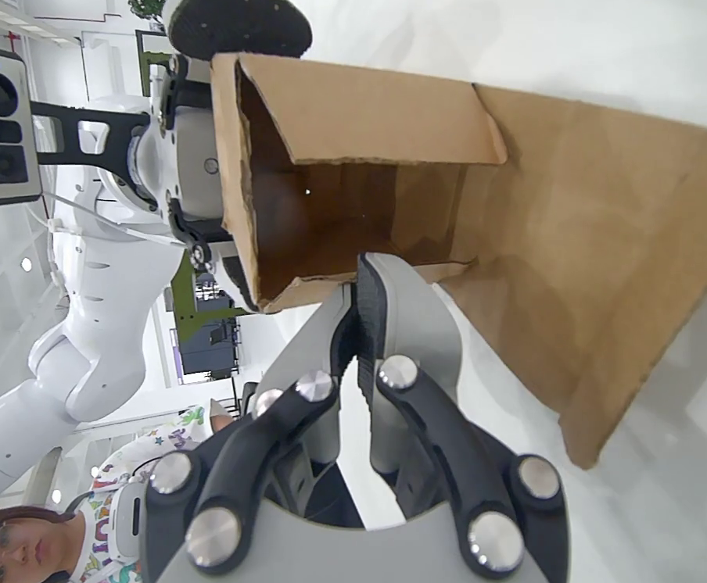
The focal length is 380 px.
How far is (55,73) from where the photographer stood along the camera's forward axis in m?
4.503

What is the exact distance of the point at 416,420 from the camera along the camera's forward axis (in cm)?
7.4

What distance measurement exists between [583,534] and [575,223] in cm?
9.6

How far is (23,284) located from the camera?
16.103 feet

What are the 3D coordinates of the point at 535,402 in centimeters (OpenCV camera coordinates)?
(6.2, 3.8, 12.3)

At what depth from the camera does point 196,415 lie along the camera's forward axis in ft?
2.940

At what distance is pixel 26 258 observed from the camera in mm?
4996

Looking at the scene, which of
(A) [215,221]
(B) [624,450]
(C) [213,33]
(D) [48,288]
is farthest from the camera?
(D) [48,288]

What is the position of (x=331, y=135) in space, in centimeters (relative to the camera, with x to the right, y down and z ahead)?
(-0.6, -4.1, 9.5)

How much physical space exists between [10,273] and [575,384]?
20.955 feet

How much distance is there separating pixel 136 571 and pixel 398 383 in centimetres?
95.3

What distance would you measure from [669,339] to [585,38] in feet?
0.250

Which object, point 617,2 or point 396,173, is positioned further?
point 396,173

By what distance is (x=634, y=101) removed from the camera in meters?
0.076

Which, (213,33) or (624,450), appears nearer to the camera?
(624,450)

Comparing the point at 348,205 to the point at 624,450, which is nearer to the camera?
the point at 624,450

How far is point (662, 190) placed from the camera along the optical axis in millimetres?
75

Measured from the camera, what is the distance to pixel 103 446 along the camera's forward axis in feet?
15.124

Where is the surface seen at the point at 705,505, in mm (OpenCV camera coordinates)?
(79, 48, 74)

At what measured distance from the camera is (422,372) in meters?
0.082

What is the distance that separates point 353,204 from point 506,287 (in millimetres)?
87

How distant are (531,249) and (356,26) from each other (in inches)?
6.72

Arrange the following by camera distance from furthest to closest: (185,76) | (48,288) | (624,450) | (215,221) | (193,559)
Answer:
(48,288), (215,221), (185,76), (624,450), (193,559)
